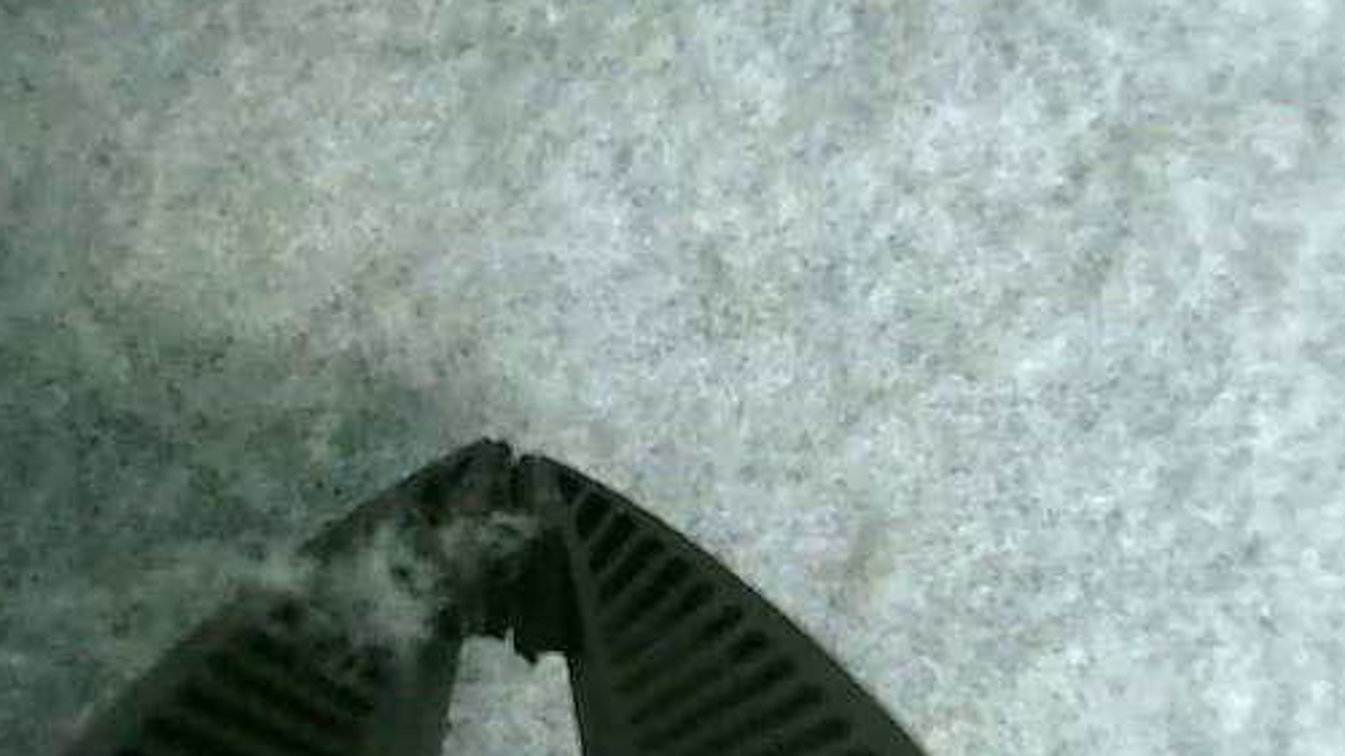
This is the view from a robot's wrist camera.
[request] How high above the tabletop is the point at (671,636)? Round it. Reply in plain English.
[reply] The point at (671,636) is 1 in above the tabletop.
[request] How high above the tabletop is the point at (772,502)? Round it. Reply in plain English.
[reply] Relative to the tabletop, the height of the point at (772,502) is 0 in.
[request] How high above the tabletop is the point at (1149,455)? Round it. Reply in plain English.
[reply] Measured up from the tabletop, the point at (1149,455) is at 0 in.
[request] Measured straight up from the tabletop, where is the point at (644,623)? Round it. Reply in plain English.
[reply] The point at (644,623) is 1 in above the tabletop.
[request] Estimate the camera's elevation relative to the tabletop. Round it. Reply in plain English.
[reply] The lens's height over the tabletop is 5 in.
